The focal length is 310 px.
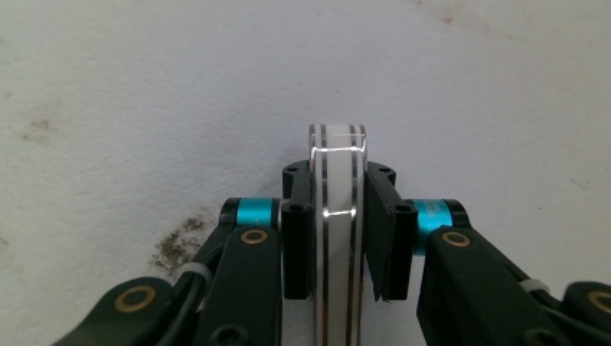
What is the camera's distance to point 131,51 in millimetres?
126

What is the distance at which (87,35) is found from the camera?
12.7 centimetres

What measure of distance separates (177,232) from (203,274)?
50 millimetres

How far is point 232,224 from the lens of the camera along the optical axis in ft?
0.270

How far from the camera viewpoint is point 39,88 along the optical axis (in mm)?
121

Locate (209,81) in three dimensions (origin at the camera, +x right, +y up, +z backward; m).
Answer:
(-0.038, 0.037, -0.125)

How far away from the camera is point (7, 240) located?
0.352ft

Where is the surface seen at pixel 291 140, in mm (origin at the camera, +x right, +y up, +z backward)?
(-5, 12, -121)

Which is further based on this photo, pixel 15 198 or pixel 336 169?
pixel 15 198

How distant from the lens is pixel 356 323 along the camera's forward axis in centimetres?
8.5

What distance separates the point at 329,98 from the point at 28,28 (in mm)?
126

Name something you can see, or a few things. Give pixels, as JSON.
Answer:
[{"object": "clear striped block", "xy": [336, 216]}]

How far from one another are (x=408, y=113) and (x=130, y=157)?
0.109m

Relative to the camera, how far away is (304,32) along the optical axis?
0.433ft

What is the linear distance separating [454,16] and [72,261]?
18.0 centimetres

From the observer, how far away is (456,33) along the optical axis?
13.6cm

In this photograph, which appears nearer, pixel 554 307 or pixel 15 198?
pixel 554 307
